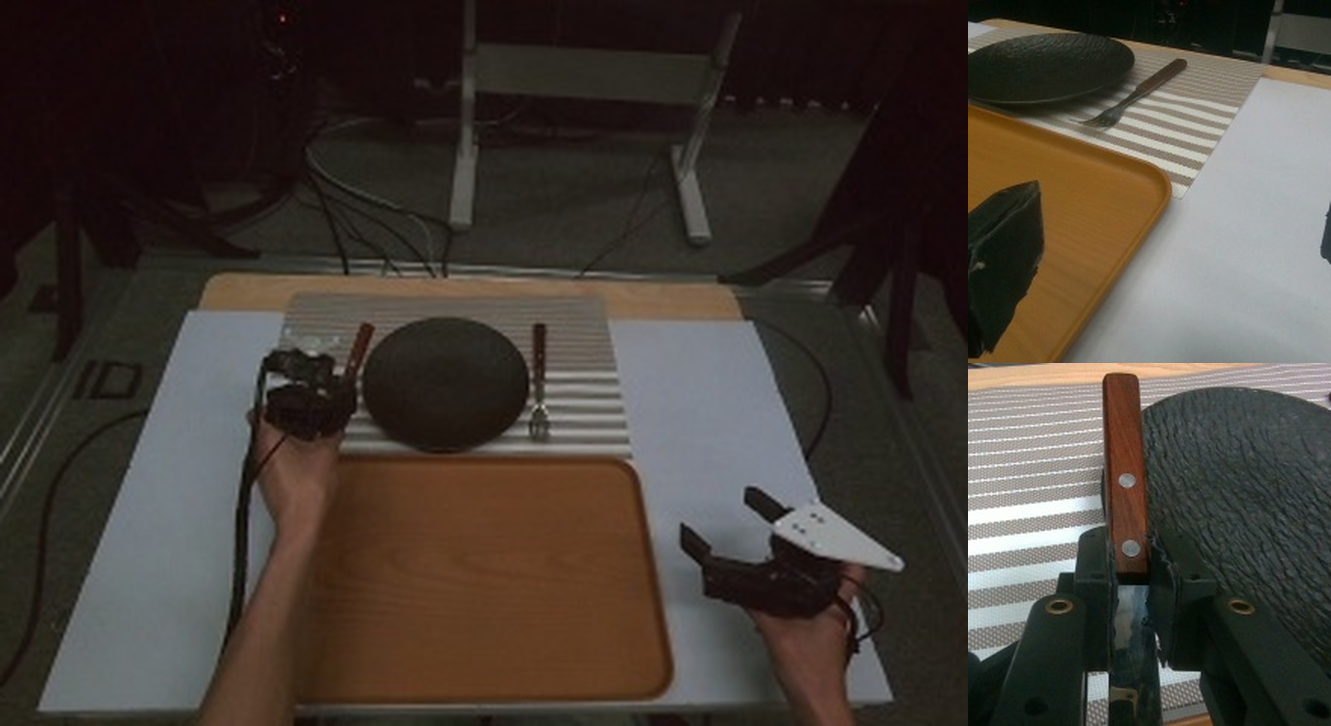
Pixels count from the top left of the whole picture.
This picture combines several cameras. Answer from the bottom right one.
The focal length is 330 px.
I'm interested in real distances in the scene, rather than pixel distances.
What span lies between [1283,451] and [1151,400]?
0.380ft

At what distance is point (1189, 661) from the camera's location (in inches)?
3.24

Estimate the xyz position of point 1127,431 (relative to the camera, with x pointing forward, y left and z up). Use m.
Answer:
(0.117, 0.008, 0.040)

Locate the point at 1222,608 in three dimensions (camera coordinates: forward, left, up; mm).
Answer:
(74, -15, -14)

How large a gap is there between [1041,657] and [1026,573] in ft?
0.453

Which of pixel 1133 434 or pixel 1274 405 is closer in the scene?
pixel 1133 434

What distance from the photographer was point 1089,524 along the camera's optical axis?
209 millimetres

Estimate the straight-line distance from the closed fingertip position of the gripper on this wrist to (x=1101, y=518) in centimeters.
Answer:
10.4

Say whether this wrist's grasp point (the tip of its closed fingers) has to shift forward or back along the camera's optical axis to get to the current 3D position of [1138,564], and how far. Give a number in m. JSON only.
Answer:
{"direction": "back", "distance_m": 0.020}

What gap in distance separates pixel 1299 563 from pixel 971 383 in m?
0.316

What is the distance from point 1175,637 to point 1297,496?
7.41 inches

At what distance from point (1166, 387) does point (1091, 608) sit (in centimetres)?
28.2

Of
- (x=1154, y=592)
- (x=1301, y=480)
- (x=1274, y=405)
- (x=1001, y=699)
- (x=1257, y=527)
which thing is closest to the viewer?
(x=1001, y=699)

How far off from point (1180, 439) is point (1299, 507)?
9.1cm

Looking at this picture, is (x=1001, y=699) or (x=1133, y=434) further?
(x=1133, y=434)

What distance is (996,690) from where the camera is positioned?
0.196 feet

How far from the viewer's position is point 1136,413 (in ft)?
0.405

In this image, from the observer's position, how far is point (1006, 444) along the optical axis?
233mm

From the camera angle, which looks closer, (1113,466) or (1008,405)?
(1113,466)

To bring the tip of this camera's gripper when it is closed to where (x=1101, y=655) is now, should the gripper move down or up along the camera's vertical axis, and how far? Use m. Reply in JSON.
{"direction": "down", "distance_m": 0.020}

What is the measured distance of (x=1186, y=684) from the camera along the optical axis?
0.169m

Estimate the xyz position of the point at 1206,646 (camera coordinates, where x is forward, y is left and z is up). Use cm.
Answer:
(7.9, -1.3, -2.4)

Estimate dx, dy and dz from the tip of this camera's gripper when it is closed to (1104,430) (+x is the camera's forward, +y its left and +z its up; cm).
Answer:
(0.5, 0.9, 4.9)

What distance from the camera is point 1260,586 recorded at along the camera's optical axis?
0.642 ft

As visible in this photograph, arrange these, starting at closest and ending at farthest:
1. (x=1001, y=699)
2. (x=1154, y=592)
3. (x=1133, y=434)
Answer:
(x=1001, y=699)
(x=1154, y=592)
(x=1133, y=434)

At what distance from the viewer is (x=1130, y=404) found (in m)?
0.126

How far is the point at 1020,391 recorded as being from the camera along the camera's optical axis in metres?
0.278
